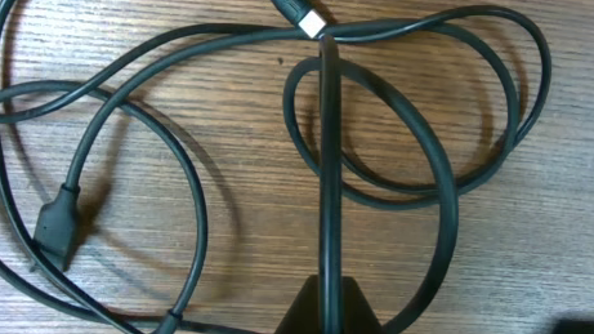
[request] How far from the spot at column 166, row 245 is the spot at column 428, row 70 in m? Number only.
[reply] 0.132
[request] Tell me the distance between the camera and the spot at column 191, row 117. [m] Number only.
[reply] 0.171
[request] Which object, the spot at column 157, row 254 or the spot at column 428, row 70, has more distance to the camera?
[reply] spot at column 157, row 254
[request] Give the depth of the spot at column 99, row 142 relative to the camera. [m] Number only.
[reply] 0.175
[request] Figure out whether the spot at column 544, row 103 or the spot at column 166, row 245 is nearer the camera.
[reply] spot at column 544, row 103
